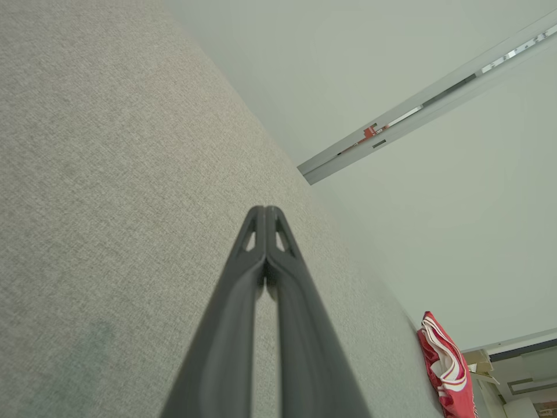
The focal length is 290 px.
**what is distance of the spot at (387, 95) to the camera
Measure in cm. A rough figure will do. Say it as you would aloud.**
sixty-nine centimetres

**If I'm looking through this camera, how far away is the spot at (410, 277) (cm)? A rough figure will do. Say it as you would aloud.**
one hundred one centimetres

**From this vantage point, how far off is the spot at (416, 252) (cm)? A rough figure will do. Say it as you would aloud.**
ninety-four centimetres

**depth of the spot at (470, 268)
Measure in cm. A rough figure will do. Say it as you would aloud.**
ninety-five centimetres

**Relative to the spot at (61, 173), how far back does the spot at (459, 132) sit (cm)? A rough figure will do. Say it as you would aloud.**
fifty-seven centimetres

**Measure the straight-line distance from the spot at (387, 95) to the spot at (410, 277). Measure in cm. A rough figure will do. Say it as you would aloud.**
sixty-three centimetres

